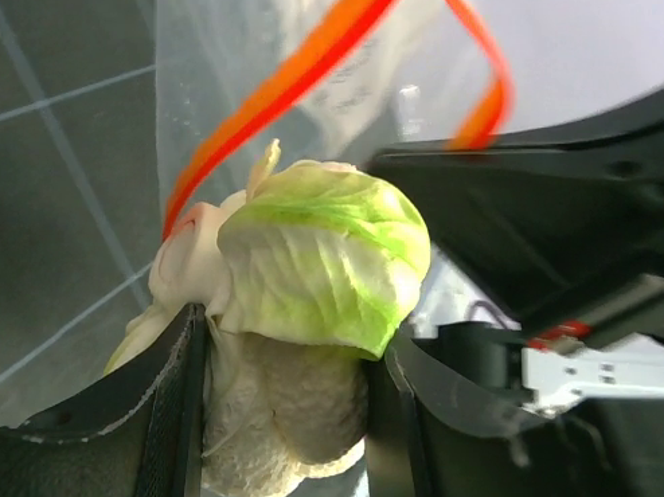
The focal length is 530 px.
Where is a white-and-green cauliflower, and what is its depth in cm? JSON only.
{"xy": [304, 267], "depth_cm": 10.8}
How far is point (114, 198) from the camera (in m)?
0.31
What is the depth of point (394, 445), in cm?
9.8
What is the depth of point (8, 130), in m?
0.26
